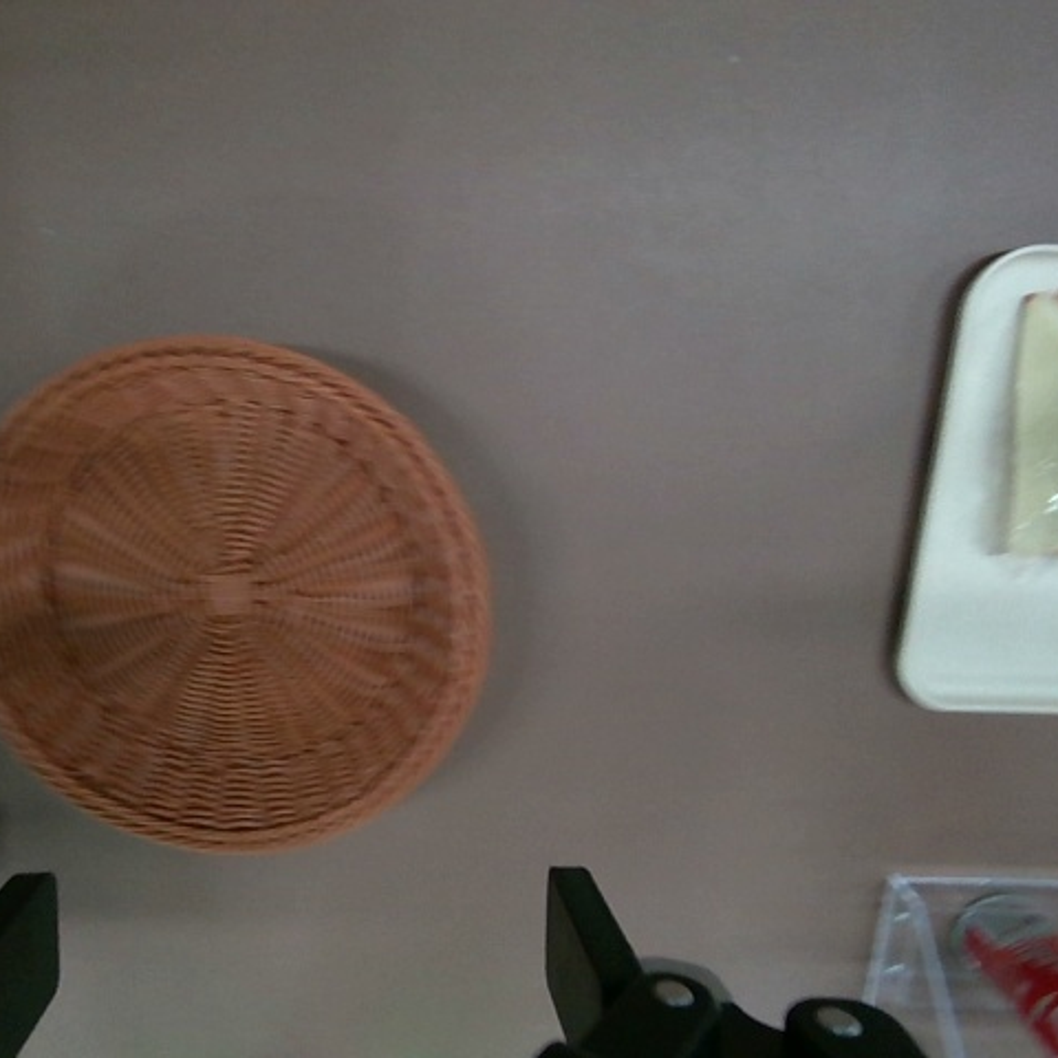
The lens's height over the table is 486 millimeters.
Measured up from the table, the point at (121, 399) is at 36 millimeters.
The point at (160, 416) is 18 millimeters above the table.
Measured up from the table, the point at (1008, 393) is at 0 millimeters.
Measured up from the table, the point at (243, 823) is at 46 millimeters.
